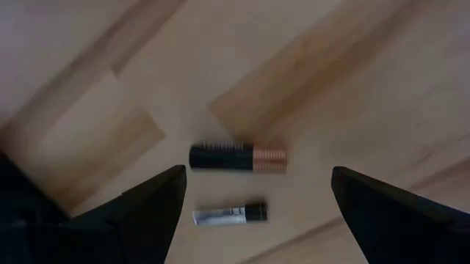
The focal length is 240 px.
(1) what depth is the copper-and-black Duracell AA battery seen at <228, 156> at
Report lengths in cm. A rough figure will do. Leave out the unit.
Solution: 12
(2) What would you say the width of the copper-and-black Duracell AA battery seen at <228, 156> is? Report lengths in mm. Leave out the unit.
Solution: 14
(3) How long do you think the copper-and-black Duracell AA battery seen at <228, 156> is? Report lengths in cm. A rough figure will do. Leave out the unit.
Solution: 5
